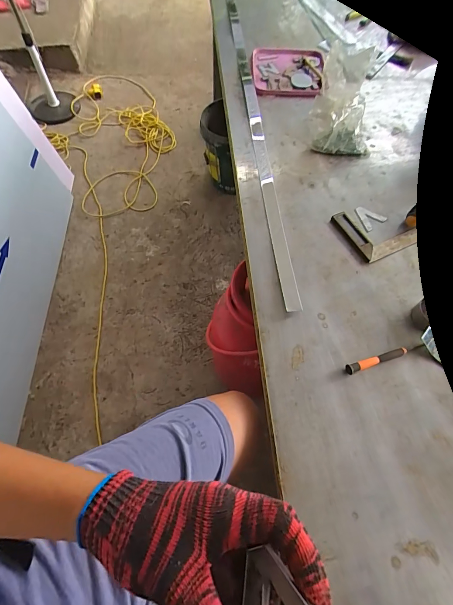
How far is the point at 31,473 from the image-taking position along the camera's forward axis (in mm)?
262

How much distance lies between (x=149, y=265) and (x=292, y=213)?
0.98 m

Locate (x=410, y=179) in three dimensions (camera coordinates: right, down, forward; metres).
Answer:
(0.374, -0.249, 0.693)

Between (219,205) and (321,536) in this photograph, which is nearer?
(321,536)

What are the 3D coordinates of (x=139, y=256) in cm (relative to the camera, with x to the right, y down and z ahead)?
(-38.6, -20.3, 152.2)

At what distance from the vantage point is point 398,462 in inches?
17.54

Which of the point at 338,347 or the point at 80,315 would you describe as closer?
the point at 338,347

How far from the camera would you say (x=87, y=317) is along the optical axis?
53.20 inches

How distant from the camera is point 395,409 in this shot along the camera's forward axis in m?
0.48

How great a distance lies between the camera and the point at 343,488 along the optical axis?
1.399ft

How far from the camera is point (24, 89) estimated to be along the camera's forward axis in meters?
1.91

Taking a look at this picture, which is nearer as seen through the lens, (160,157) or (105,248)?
(105,248)

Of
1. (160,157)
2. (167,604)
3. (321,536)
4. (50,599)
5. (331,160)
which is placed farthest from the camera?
(160,157)

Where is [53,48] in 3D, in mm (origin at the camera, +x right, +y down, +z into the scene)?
(-1057, -1547, 2085)

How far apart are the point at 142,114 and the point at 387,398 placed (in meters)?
1.94

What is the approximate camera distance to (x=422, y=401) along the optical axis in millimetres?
483

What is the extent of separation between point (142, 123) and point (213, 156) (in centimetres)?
64.5

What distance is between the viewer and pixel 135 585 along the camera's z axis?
0.715ft

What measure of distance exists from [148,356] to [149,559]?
1109 mm

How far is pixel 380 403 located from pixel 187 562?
1.172 feet

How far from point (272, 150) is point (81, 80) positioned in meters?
1.80

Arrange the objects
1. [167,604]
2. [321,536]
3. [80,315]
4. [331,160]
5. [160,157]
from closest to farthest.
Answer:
[167,604], [321,536], [331,160], [80,315], [160,157]

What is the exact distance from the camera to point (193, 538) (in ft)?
0.72
